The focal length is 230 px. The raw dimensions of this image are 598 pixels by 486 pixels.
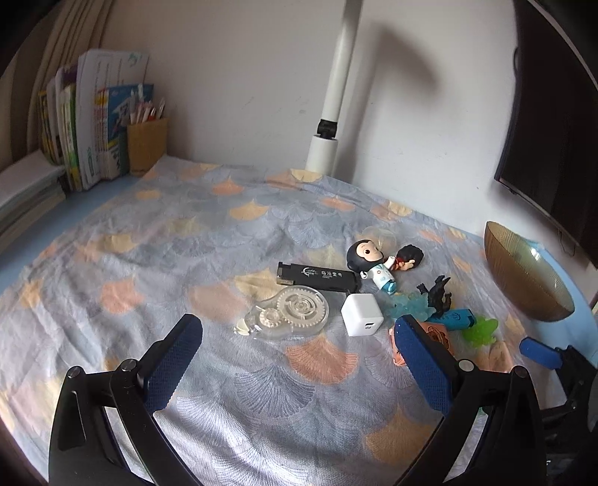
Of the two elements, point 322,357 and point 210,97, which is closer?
point 322,357

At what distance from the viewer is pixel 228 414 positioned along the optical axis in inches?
4.42

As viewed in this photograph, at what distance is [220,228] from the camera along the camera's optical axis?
280 millimetres

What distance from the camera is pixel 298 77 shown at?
0.350 meters

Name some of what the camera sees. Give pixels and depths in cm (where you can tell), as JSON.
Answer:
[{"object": "black USB stick", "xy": [318, 277], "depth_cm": 22.2}, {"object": "white charger cube", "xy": [361, 315], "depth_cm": 17.3}, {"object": "monkey figurine", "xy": [370, 262], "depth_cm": 23.3}, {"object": "clear correction-tape dispenser", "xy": [290, 312]}]

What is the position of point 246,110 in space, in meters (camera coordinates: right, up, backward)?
(-0.100, 0.285, -0.397)

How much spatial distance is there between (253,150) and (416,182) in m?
0.354

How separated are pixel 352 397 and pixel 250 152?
0.460m

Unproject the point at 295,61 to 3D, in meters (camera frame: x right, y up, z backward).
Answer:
(-0.001, 0.361, -0.330)

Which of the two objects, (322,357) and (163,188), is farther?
(163,188)

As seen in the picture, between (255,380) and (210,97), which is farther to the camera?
(210,97)

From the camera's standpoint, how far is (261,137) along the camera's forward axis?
1.399 ft

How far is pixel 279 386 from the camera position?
138 mm

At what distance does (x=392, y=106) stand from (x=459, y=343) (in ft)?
1.358

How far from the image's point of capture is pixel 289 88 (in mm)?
363

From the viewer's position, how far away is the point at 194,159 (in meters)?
0.466

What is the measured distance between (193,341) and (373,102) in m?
0.462

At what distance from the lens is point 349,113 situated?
378 mm
